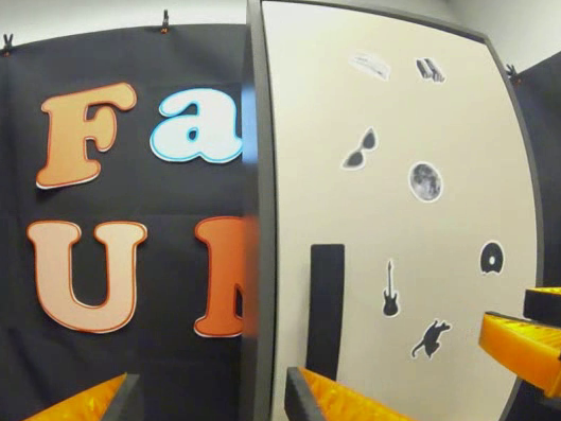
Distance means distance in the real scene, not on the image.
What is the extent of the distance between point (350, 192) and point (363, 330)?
0.16 m

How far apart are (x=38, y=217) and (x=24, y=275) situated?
0.17 metres

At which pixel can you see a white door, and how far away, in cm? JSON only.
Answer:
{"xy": [393, 261], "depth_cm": 33.0}

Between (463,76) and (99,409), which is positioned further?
(463,76)

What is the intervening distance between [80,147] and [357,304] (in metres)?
0.76

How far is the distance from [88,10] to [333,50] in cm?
164.0

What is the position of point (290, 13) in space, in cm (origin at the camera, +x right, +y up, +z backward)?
(2.7, 28.8, -37.1)

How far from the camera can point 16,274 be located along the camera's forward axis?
64.9 centimetres

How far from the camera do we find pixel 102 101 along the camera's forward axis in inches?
30.29

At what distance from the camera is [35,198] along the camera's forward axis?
2.241 ft

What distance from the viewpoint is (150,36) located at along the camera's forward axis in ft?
2.83

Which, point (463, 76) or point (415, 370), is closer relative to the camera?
point (415, 370)

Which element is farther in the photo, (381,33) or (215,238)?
(215,238)

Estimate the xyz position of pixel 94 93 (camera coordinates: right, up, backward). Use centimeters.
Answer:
(-48.6, 37.1, -76.9)

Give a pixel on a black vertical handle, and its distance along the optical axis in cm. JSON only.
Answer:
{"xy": [323, 309], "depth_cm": 28.5}

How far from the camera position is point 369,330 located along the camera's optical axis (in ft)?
1.04

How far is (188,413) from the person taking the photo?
25.71 inches

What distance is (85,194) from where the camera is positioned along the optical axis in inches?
27.78

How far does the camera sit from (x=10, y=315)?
630mm
